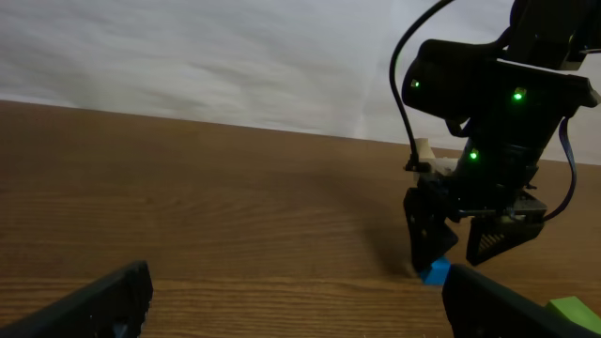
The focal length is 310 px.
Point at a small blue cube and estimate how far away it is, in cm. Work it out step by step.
Position in the image: (433, 276)
Endpoints: (424, 284), (450, 263)
Size in the image = sqrt((450 - 424)^2 + (284 - 263)^2) = 33 px
Real size ≈ 3.6 cm
Depth = focal length * real size / size in the image = 310 * 3.6 / 33 = 33.8 cm
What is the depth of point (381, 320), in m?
0.292
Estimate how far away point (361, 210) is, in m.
0.442
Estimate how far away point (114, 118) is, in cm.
55.4
